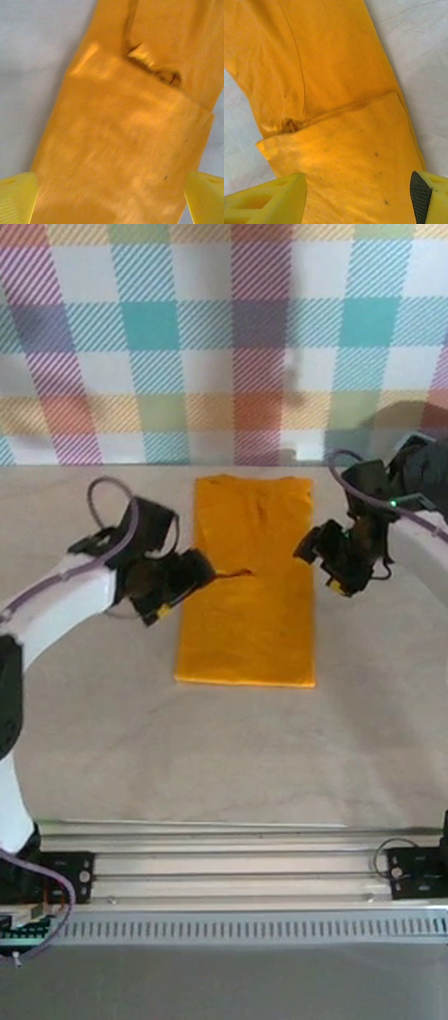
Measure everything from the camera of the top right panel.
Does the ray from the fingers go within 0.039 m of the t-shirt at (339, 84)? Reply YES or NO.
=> YES
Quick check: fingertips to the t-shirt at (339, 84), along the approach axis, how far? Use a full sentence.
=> Measured along the approach axis, the fingertips are short of the t-shirt at (339, 84) by 3.9 in.
